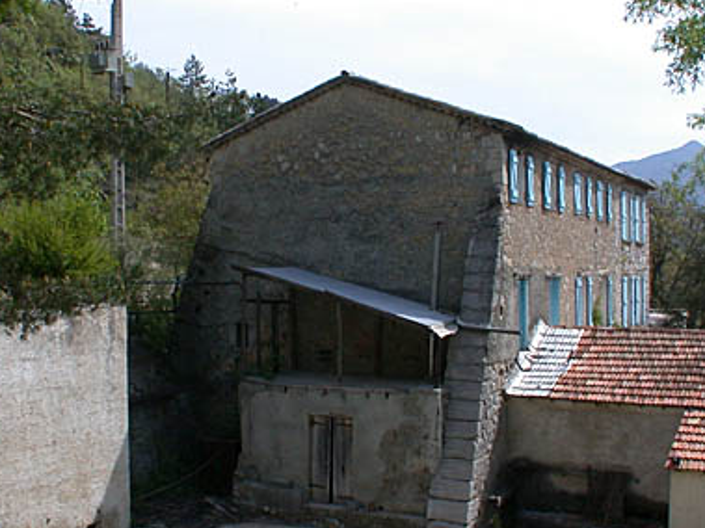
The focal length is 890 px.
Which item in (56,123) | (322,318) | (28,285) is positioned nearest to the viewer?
(56,123)

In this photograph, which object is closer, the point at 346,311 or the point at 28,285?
the point at 28,285

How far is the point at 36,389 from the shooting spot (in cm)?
1264

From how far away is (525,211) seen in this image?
1756 cm

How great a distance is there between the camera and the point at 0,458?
12.0m

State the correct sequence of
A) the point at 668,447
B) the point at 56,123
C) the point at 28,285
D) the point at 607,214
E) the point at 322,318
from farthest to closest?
the point at 607,214 → the point at 322,318 → the point at 668,447 → the point at 28,285 → the point at 56,123

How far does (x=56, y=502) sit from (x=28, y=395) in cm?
170

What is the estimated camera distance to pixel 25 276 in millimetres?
11571

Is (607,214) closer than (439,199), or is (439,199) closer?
(439,199)

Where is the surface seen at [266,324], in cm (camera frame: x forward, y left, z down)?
(1851, 180, 127)

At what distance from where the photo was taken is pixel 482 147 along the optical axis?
1649cm

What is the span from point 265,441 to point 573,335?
6.53 m

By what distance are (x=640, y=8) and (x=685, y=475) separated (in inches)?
304

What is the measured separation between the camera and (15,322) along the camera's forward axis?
11193 mm

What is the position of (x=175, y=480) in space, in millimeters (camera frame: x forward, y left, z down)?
(17366, 3496, 4284)

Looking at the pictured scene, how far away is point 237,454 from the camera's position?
60.0ft

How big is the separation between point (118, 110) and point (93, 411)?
6.42m

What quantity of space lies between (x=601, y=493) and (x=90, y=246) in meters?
9.69

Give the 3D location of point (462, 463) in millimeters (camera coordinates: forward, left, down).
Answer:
(14778, -1820, 3330)

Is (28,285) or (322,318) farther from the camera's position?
(322,318)

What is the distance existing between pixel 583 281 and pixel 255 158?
8.23 meters

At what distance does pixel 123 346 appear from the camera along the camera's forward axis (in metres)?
14.4

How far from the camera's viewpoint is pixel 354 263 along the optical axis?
17.7 meters
